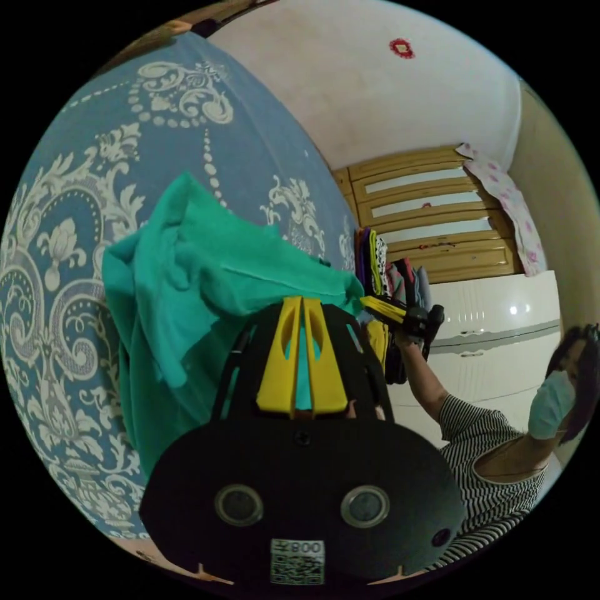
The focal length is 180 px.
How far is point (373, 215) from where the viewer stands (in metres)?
2.114

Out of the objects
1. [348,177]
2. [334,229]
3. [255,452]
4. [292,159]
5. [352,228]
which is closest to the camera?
[255,452]

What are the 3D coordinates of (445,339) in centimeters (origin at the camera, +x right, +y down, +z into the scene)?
(149.6, 35.4, 144.6)

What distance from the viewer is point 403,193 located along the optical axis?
188.1cm

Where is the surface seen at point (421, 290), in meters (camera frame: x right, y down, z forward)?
(1.051, -0.125, 1.330)

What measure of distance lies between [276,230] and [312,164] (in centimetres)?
48.7

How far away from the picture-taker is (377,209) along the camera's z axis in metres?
2.088

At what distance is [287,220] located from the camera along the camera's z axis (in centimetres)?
41.1

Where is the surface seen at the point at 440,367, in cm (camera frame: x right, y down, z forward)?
(145.6, 65.6, 142.2)

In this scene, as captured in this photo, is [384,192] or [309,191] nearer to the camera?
[309,191]

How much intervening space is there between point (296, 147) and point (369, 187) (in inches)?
91.62

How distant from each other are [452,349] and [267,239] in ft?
6.704

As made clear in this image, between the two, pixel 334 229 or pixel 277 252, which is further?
pixel 334 229

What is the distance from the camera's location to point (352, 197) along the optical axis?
7.512 feet

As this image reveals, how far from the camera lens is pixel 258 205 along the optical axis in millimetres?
320

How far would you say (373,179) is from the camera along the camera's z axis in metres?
2.115

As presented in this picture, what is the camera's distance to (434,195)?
164.6cm

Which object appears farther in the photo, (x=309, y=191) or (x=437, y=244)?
(x=437, y=244)

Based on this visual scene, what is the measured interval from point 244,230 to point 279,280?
125mm

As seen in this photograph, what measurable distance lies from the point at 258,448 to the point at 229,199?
33.2 centimetres

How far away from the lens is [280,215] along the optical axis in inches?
15.12

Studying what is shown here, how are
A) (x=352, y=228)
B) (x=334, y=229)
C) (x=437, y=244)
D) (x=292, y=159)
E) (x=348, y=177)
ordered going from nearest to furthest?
(x=292, y=159) → (x=334, y=229) → (x=352, y=228) → (x=437, y=244) → (x=348, y=177)

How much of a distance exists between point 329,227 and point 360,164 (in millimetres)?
2685
